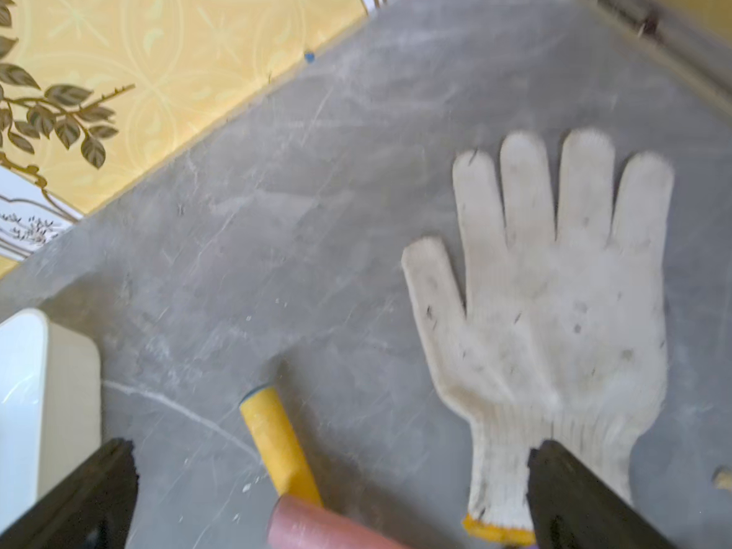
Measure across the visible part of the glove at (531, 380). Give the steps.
True size ≈ 22.6 cm
Edge pixels: (526, 543), (540, 139)
Size in pixels = √((540 - 526)² + (543 - 139)²) = 404 px
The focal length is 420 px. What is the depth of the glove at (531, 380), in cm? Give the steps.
Distance from the camera = focal length × true size / size in pixels = 420 × 22.6 / 404 = 23.5 cm
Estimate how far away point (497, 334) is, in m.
0.25
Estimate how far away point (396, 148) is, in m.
0.35
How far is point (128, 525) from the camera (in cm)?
9.4
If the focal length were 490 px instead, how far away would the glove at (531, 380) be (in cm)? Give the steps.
Distance from the camera = focal length × true size / size in pixels = 490 × 22.6 / 404 = 27.4 cm
